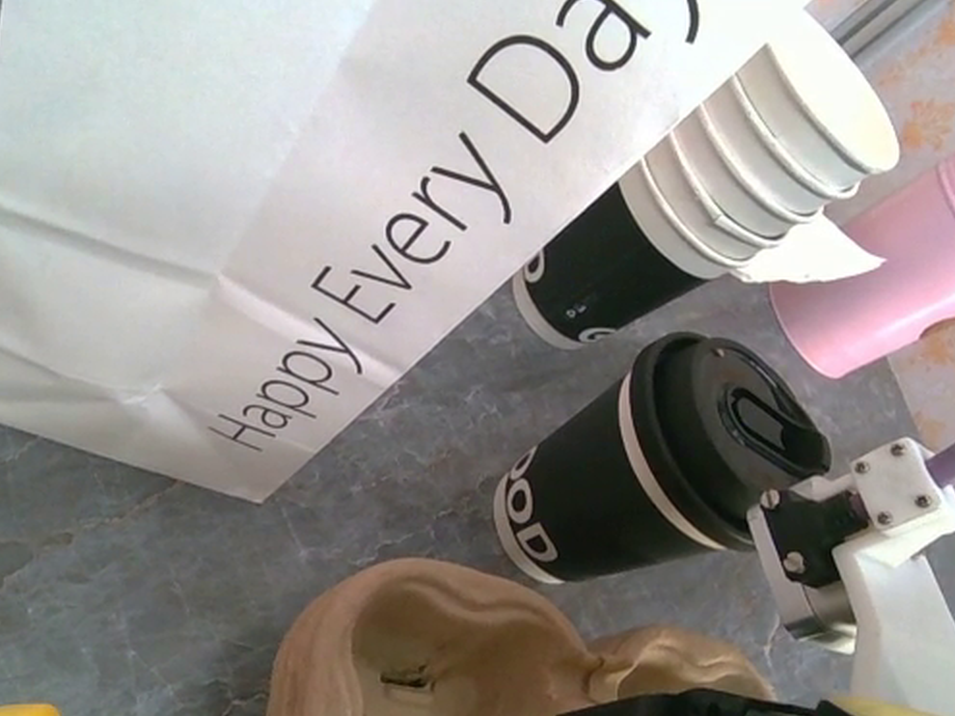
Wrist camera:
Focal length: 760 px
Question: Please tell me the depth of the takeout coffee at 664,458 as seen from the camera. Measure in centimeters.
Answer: 26.3 cm

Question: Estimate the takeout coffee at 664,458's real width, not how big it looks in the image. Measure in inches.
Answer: 2.9 in

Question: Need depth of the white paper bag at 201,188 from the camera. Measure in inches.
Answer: 6.5 in

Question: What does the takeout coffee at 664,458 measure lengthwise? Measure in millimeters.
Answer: 130 mm

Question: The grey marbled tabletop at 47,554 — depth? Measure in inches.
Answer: 9.6 in

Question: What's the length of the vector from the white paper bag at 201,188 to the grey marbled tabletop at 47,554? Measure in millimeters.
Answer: 141 mm

